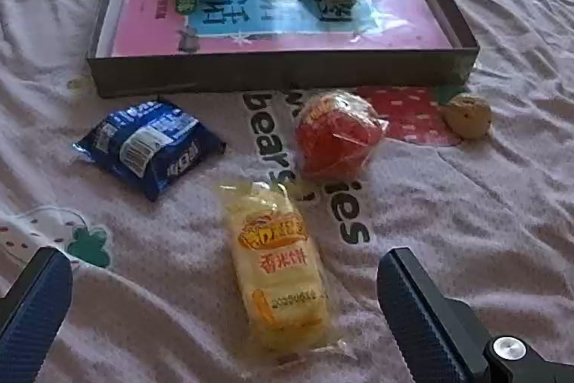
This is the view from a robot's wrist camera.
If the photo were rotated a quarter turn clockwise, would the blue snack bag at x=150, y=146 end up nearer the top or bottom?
top
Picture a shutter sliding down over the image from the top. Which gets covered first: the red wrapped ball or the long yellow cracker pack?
the red wrapped ball
